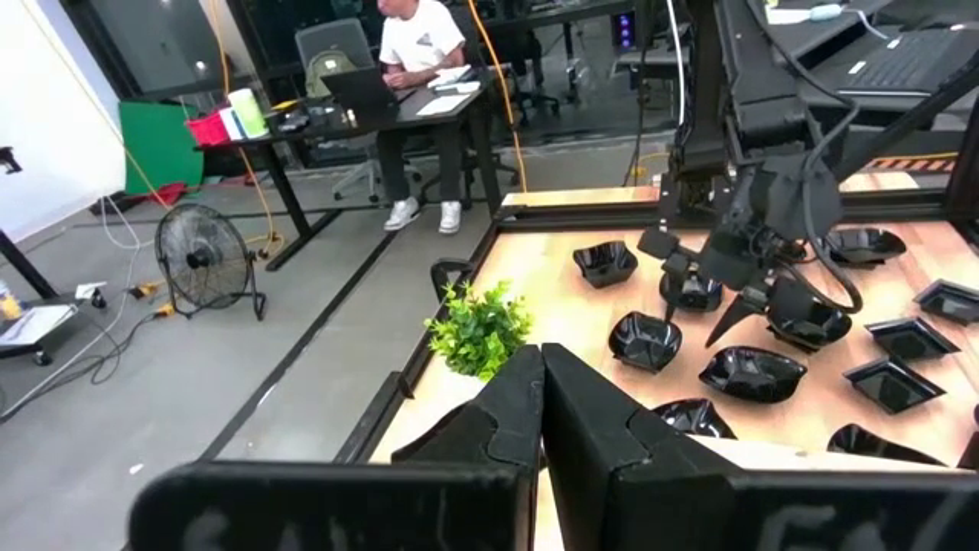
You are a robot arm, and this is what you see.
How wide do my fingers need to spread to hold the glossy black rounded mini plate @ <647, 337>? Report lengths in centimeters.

8.0 cm

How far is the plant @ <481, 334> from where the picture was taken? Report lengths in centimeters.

54.6 cm

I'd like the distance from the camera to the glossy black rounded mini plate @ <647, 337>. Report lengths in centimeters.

59.9 cm

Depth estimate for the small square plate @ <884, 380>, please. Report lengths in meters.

0.511 m

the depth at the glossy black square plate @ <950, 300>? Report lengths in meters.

0.571 m

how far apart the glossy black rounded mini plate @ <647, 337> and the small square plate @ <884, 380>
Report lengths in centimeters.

24.1 cm

